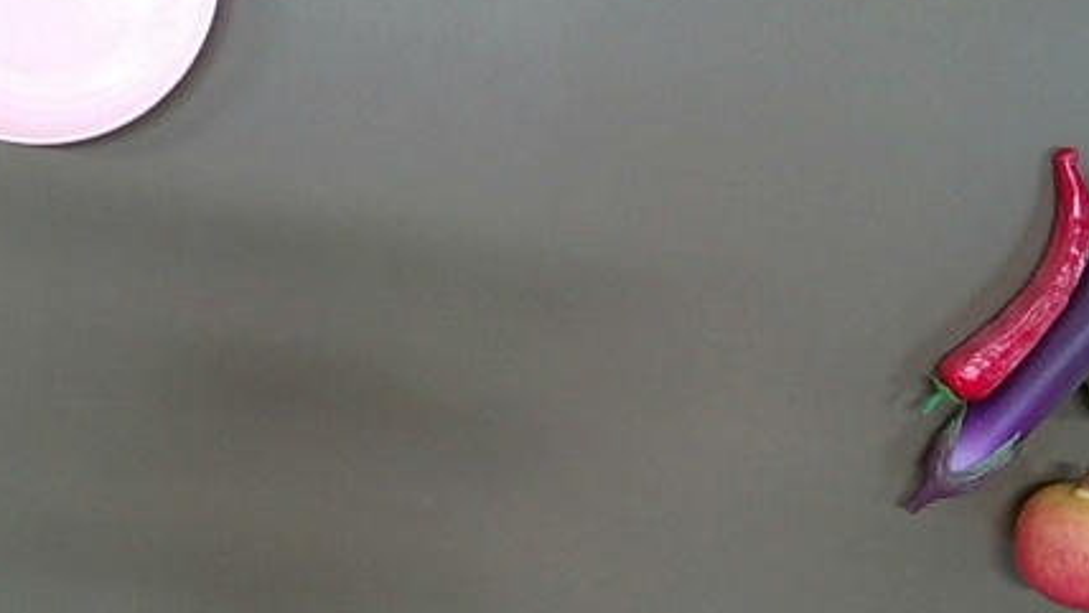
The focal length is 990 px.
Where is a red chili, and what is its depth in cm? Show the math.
Pixel: (1024, 314)
Endpoints: (964, 402), (1085, 184)
Size in pixels = sqrt((1085 - 964)^2 + (402 - 184)^2) = 249 px
Real size ≈ 14.5 cm
Depth = focal length * real size / size in pixels = 990 * 14.5 / 249 = 57.7 cm
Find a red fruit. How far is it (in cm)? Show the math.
Pixel: (1087, 545)
Endpoints: (1087, 474), (1087, 611)
Size in pixels = 611 - 474 = 137 px
Real size ≈ 8.2 cm
Depth = focal length * real size / size in pixels = 990 * 8.2 / 137 = 59.3 cm
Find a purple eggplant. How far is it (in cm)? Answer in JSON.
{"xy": [1067, 344], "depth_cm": 56.8}
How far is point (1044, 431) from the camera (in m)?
0.620
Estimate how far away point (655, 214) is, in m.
0.576
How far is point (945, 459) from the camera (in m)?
0.599
